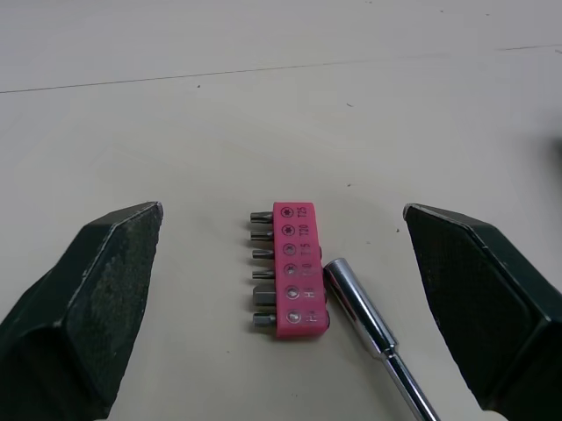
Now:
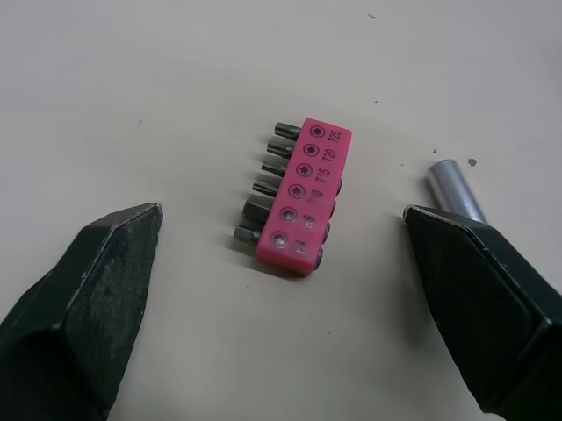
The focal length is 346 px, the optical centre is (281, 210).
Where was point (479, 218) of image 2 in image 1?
hidden
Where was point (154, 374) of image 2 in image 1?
out of view
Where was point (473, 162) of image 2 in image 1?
hidden
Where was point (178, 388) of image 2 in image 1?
out of view
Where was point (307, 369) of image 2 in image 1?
out of view
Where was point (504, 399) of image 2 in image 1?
on the gripper
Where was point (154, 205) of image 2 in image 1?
on the gripper
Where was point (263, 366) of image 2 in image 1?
out of view
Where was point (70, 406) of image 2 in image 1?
on the gripper
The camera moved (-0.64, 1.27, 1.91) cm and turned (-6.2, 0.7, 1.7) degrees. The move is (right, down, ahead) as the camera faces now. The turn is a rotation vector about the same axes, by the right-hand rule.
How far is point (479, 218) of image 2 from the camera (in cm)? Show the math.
Match in image 1: hidden, so can't triangulate
Depth ~ 9.6 cm
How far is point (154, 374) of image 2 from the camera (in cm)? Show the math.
Match in image 1: out of view, so can't triangulate
Depth ~ 7.8 cm
